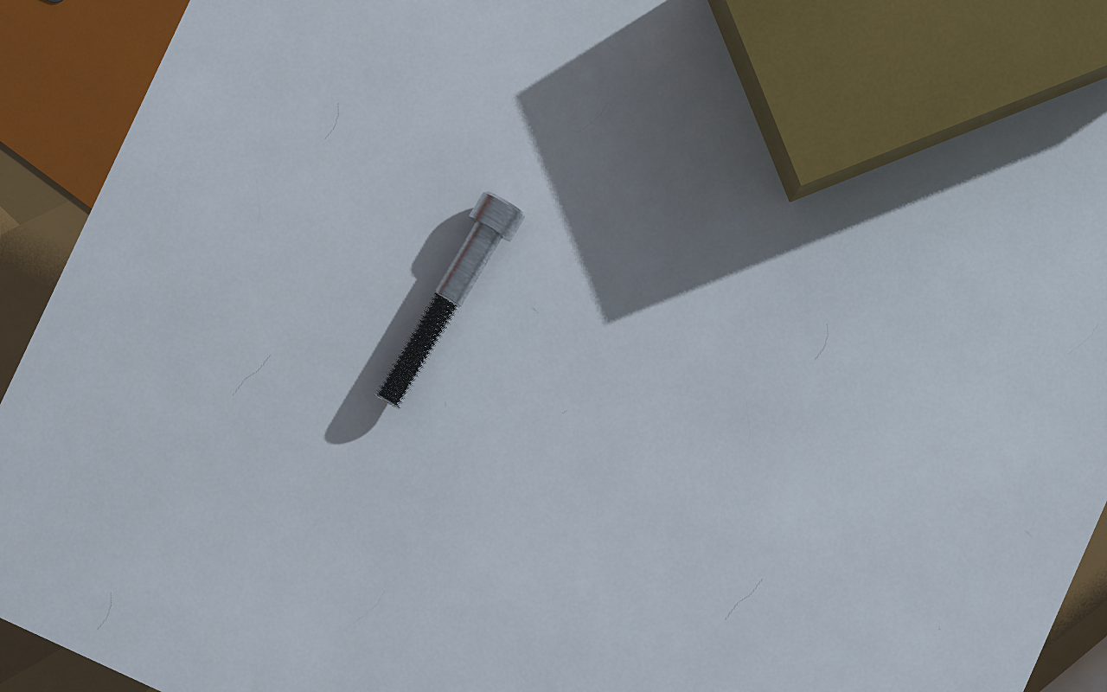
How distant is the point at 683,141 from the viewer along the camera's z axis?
1.692ft

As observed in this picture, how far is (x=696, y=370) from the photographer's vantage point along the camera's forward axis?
512mm

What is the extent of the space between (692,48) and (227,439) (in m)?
0.116

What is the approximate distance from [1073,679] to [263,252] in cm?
29.7

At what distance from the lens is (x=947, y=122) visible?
49.2 cm

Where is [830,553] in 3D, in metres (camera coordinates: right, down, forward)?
(0.052, 0.039, 0.510)

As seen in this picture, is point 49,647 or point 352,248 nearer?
point 352,248

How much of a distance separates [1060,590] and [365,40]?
0.553ft

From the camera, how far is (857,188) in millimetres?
515

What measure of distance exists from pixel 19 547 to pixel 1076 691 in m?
0.305

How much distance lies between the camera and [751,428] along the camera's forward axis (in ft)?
1.678

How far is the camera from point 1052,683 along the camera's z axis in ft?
2.397

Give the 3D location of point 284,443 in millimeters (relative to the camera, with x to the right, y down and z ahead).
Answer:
(-51, 18, 511)

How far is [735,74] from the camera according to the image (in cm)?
51.7

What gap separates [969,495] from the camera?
51.1 cm

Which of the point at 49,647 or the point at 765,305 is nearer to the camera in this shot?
the point at 765,305
